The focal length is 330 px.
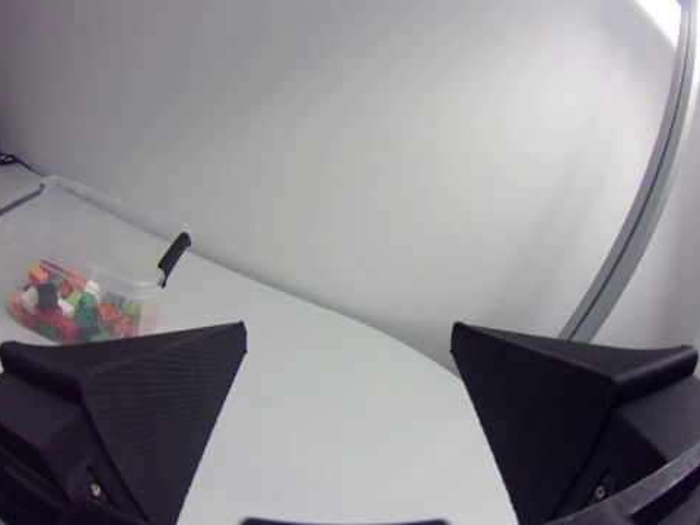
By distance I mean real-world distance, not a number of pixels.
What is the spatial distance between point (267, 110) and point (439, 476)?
29.33 inches

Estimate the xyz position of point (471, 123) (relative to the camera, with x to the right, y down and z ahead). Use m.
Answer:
(0.259, -0.293, 0.626)

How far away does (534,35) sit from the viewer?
0.54 m

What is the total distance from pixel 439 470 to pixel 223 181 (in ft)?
2.29

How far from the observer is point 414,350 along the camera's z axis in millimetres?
762

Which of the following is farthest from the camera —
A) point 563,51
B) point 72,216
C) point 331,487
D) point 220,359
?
point 563,51

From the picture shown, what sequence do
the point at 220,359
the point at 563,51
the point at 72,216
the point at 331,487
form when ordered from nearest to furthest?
1. the point at 220,359
2. the point at 331,487
3. the point at 72,216
4. the point at 563,51

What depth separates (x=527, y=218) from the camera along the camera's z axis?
0.70 m

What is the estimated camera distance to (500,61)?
22.40 inches

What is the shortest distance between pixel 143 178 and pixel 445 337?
856mm

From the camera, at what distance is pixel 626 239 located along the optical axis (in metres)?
0.49

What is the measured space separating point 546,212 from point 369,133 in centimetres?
46.3

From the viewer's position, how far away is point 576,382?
2.02 inches

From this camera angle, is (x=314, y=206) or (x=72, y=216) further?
(x=314, y=206)

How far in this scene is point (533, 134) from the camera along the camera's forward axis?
630 mm

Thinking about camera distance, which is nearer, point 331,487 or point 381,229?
point 331,487

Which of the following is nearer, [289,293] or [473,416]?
[473,416]

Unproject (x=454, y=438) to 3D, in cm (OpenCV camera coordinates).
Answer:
(18.8, 32.4, 52.6)

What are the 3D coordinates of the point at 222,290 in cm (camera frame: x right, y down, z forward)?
(-26.3, 6.1, 65.0)

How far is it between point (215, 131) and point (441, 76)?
492mm

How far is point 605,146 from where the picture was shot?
0.63m

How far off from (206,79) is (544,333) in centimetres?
109.0

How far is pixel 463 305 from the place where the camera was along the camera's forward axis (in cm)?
79.2
